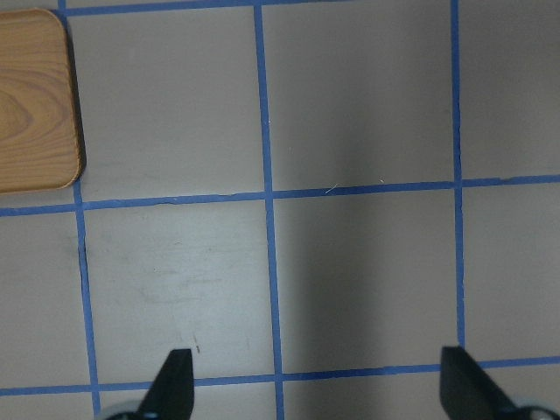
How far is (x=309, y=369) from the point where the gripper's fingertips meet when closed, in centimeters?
39.8

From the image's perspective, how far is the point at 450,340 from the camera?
52.7cm

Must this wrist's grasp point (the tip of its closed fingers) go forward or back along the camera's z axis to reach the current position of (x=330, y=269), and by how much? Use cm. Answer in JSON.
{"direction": "forward", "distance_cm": 35.9}

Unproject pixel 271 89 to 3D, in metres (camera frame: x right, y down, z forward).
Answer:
(-0.015, -0.149, 0.504)

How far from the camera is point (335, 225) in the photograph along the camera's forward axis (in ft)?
1.691

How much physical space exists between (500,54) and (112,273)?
0.561 m

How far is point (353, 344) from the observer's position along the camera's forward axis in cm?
52.6

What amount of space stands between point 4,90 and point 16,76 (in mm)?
23

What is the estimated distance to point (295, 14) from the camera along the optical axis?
19.58 inches

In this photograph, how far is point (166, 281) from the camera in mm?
519

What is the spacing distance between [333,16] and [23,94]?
0.396m

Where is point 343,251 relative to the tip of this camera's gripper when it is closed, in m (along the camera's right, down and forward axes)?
(0.064, -0.004, 0.357)

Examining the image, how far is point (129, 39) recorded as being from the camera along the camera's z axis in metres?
0.498

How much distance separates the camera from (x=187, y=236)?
51.5cm

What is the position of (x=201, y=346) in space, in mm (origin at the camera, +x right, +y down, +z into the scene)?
(-107, 179, 525)

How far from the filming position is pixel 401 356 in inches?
20.77

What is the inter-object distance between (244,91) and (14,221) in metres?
0.336

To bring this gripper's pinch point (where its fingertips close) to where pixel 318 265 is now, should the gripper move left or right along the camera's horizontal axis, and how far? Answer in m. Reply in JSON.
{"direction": "right", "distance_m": 0.032}

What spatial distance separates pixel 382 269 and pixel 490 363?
19.1cm

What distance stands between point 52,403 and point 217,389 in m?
0.218

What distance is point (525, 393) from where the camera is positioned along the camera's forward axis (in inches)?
20.97

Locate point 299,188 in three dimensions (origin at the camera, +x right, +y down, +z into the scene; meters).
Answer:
(0.020, -0.026, 0.512)
